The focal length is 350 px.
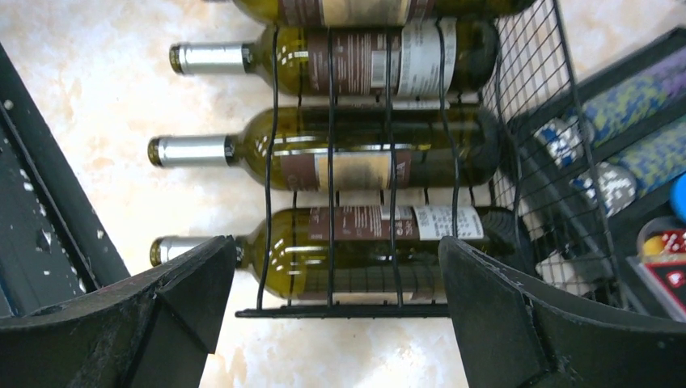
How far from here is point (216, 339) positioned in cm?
12.6

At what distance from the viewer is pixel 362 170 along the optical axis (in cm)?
27.6

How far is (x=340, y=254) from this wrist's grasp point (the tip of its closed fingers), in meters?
0.106

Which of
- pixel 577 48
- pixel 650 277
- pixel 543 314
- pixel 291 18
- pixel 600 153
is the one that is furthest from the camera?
pixel 577 48

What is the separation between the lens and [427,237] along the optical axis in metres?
0.248

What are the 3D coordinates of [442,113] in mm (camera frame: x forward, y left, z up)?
(280, -79, 66)

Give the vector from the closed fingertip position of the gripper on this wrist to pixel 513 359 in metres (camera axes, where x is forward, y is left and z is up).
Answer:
(-0.064, -0.046, -0.020)

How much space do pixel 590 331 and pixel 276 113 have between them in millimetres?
263

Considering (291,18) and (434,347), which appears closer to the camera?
(291,18)

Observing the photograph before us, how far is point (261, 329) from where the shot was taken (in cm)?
31.8

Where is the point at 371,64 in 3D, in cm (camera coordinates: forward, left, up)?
(29.6, -2.4, 11.2)

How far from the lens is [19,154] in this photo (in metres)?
0.373

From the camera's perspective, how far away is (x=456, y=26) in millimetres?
293

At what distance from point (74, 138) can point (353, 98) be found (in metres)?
0.304

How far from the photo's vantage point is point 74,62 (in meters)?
0.398

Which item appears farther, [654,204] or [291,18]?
[654,204]

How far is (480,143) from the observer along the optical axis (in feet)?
0.917

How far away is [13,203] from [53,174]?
0.045 metres

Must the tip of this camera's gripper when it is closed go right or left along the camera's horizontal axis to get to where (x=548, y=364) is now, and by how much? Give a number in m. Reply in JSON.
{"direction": "right", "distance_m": 0.046}

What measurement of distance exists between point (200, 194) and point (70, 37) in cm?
26.2

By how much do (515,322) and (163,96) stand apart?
16.08 inches

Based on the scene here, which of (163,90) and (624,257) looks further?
(163,90)

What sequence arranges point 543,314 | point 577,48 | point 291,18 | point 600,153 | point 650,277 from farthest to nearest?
point 577,48
point 600,153
point 650,277
point 291,18
point 543,314

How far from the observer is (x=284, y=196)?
347 mm

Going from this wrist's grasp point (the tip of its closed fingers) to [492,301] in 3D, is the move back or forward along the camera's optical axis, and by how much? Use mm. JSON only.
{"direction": "back", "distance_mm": 52}

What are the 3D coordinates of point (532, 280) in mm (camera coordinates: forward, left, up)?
(95, -52, -23)

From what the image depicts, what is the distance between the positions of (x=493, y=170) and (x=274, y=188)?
0.181 meters
